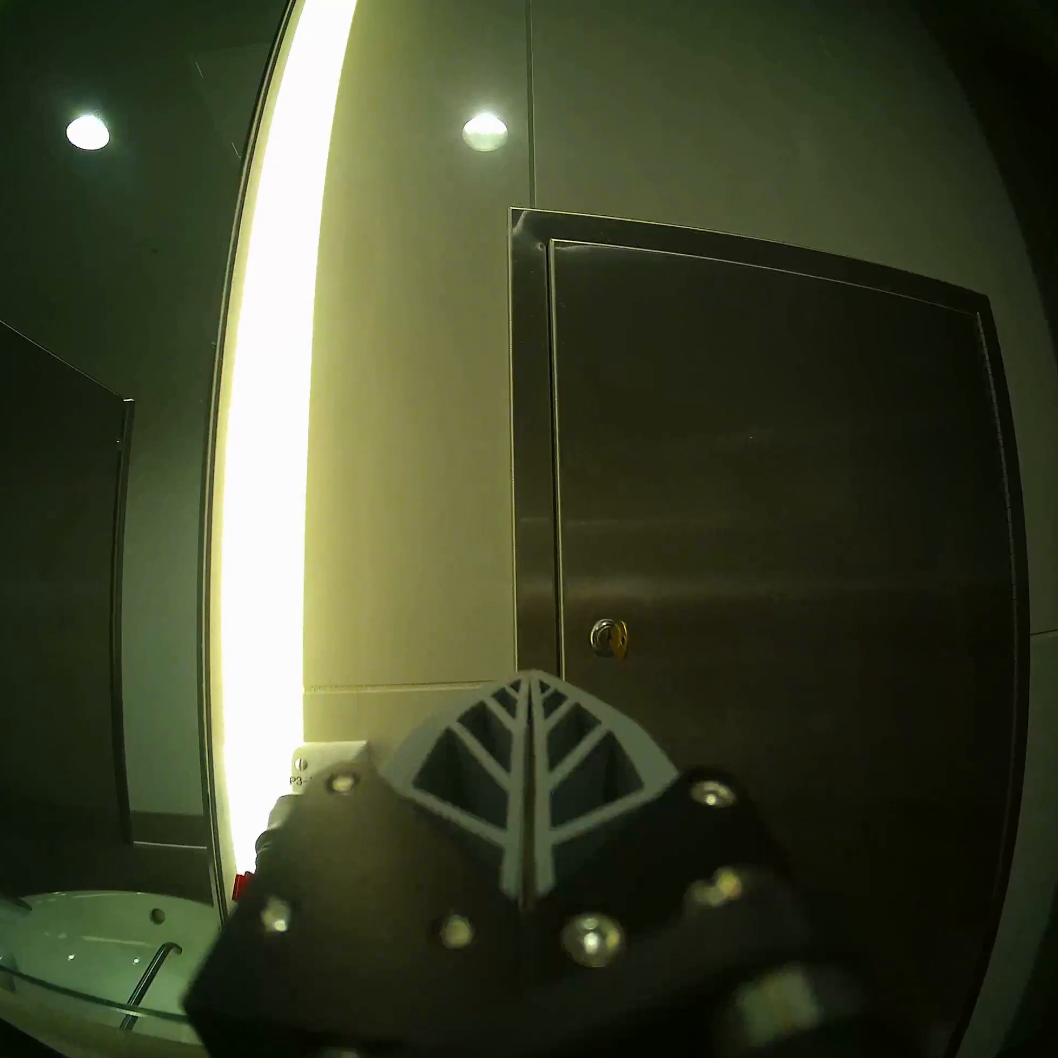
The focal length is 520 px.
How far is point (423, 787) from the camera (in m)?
0.08
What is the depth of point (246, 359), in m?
0.28
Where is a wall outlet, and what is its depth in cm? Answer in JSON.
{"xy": [317, 751], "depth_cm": 28.4}
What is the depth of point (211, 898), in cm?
22.3
